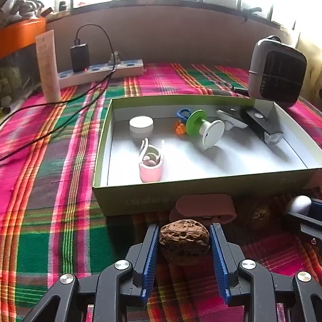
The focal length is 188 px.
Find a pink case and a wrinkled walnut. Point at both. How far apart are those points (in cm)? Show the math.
Pink case: at (204, 210), depth ≈ 12.9 cm
Wrinkled walnut: at (184, 242), depth ≈ 9.8 cm
Difference in the image plane ≈ 1.9 cm
Depth difference = 12.9 − 9.8 = 3.1 cm
Distance = √(difference in the image plane² + depth difference²) = √(1.9² + 3.1²) = 3.6 cm
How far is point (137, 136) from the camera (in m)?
0.20
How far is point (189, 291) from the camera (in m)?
0.11
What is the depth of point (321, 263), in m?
0.12
